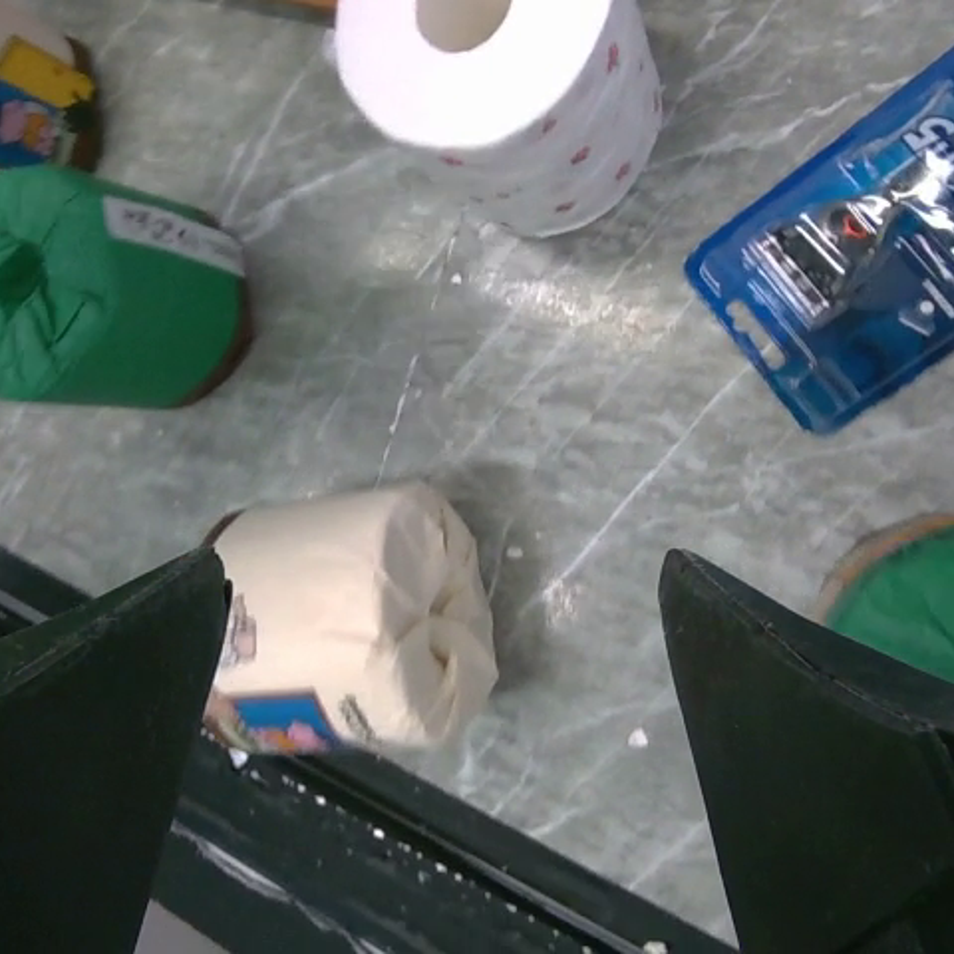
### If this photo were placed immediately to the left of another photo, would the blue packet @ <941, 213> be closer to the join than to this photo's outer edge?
Yes

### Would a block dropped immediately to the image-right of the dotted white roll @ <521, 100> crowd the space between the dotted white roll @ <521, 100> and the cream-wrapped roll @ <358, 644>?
No

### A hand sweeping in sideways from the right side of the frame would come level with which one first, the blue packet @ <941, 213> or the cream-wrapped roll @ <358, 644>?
The blue packet

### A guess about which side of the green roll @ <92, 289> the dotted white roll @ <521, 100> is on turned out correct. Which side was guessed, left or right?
Right

